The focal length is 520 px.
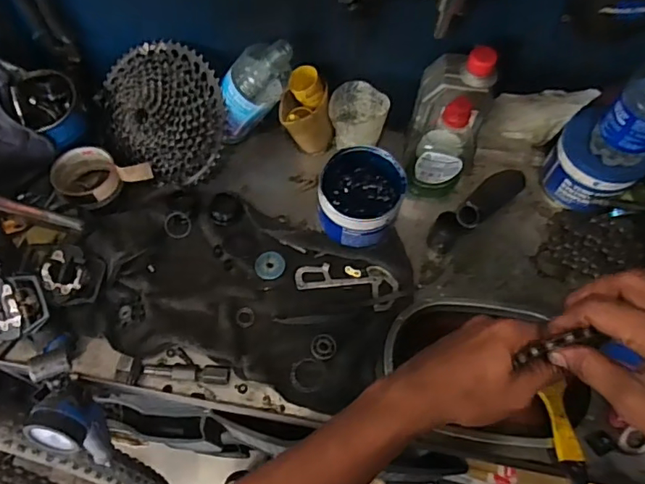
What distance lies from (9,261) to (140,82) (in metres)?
0.278

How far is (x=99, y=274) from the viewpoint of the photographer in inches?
24.53

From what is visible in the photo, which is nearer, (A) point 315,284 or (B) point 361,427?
(B) point 361,427

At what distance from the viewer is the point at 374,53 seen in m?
0.653

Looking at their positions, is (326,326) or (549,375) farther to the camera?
(326,326)

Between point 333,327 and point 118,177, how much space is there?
1.119 ft

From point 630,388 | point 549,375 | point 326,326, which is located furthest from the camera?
point 326,326

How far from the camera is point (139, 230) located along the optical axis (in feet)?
2.165

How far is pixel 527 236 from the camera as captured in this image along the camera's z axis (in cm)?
69.3

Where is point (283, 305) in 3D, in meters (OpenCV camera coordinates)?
(-0.048, 0.077, 0.625)

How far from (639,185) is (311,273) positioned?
0.431 m

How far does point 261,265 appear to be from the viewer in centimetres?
63.9

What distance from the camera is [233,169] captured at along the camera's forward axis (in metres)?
0.731

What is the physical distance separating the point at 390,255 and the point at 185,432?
0.450 m

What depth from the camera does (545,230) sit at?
2.280 feet

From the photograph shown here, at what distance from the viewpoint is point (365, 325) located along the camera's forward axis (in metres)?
0.612

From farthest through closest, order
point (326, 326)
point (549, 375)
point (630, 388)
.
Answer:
point (326, 326), point (549, 375), point (630, 388)

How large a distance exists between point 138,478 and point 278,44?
0.749 m

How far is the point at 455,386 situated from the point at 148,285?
0.410m

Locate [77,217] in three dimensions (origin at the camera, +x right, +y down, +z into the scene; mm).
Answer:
(-310, -31, 637)

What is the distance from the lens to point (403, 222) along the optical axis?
704 mm

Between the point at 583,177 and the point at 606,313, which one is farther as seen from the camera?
the point at 583,177

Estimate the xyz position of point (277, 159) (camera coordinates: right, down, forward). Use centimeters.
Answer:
(-6.6, -12.0, 75.6)
